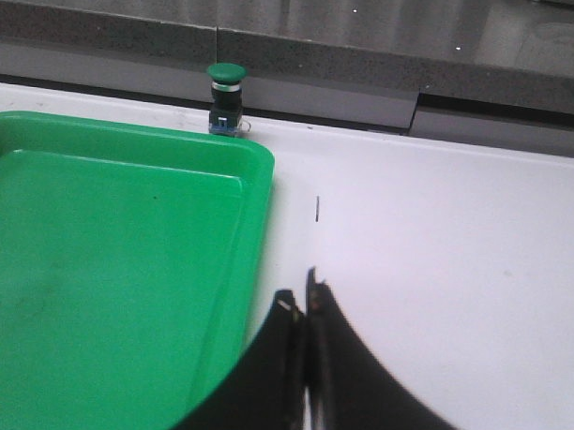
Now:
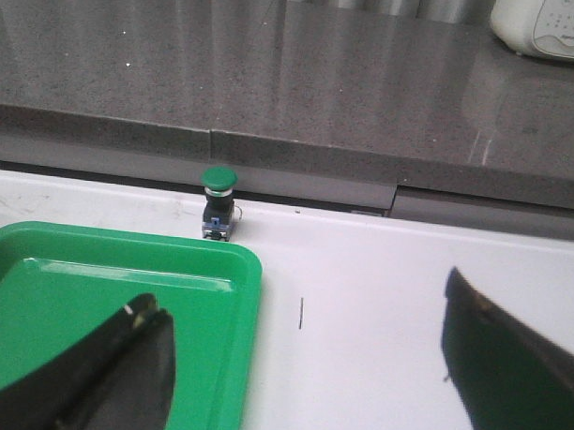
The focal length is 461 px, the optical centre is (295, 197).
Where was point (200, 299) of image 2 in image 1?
[206, 192]
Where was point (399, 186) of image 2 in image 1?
[420, 98]
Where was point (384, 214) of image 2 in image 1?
[402, 133]
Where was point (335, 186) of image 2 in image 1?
[351, 99]
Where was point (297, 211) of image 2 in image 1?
[310, 127]
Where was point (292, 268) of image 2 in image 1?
[306, 172]
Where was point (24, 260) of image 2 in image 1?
[16, 152]
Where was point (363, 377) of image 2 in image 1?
[388, 264]
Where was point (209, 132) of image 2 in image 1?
[216, 30]
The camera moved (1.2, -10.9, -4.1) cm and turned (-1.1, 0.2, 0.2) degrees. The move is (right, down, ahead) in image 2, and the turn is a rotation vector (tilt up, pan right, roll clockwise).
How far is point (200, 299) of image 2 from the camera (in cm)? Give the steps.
In image 1: (206, 192)
Lens distortion: small
Without the rotation = (206, 192) rotated by (1.1, -0.2, -0.2) degrees = (204, 183)
Parallax in y = 183 − 299 = -116 px
Pixels from centre = 183 − 197 = -14 px
Depth = (focal length × move down − pixels from centre × move ahead) / parallax = (461 × (-10.9) − (-14) × (-4.1)) / (-116) = (-5024.9 − 57.4) / (-116) = -5082.3 / (-116) = 43.8 cm
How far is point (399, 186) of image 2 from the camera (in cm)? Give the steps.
In image 1: (420, 98)
Lens distortion: small
Without the rotation = (420, 98) rotated by (1.1, -0.2, -0.2) degrees = (418, 88)
Parallax in y = 88 − 186 = -98 px
Pixels from centre = 88 − 197 = -109 px
Depth = (focal length × move down − pixels from centre × move ahead) / parallax = (461 × (-10.9) − (-109) × (-4.1)) / (-98) = (-5024.9 − 446.9) / (-98) = -5471.8 / (-98) = 55.8 cm
